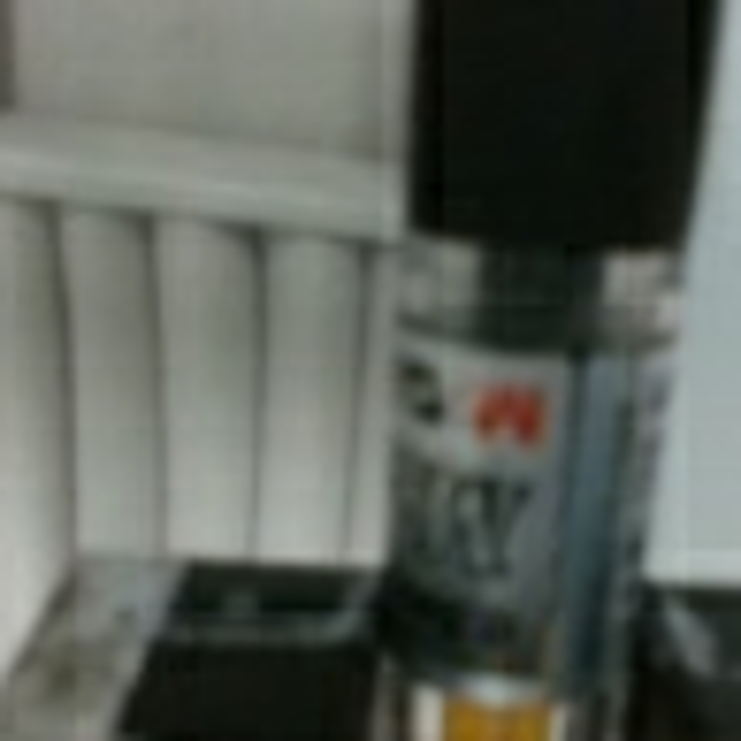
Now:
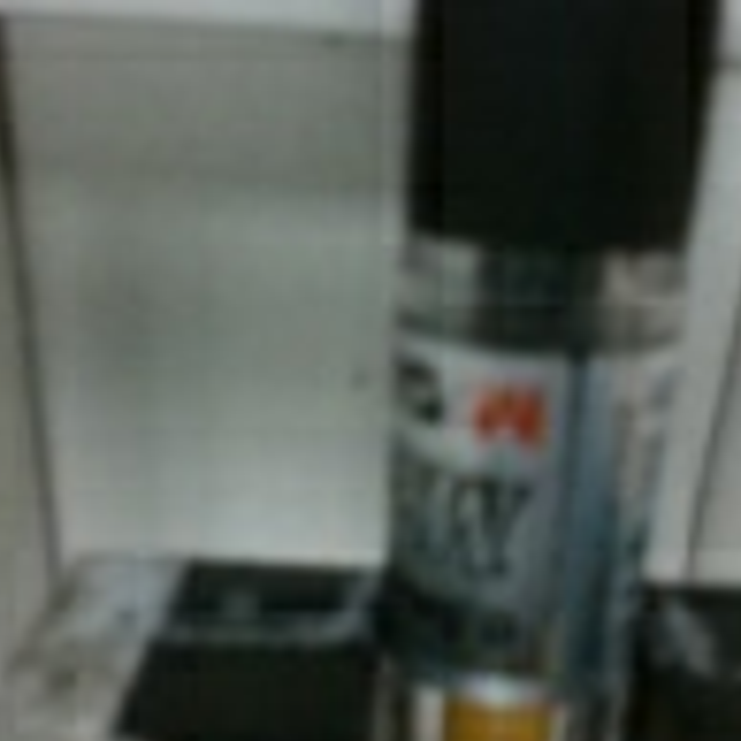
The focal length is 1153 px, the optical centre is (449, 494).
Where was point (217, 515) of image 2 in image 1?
out of view
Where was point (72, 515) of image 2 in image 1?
out of view
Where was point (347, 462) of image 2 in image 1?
out of view
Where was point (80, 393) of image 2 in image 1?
out of view
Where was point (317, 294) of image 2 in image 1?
out of view
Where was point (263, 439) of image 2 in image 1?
out of view
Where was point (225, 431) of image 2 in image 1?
out of view
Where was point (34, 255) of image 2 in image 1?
out of view
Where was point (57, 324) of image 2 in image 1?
out of view
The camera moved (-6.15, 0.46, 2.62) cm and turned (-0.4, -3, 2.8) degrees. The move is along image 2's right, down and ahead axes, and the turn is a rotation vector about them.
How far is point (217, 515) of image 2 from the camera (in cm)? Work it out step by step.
Match in image 1: out of view, so can't triangulate
Estimated depth ≈ 12.4 cm
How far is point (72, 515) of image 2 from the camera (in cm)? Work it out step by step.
Match in image 1: out of view, so can't triangulate
Estimated depth ≈ 12.5 cm
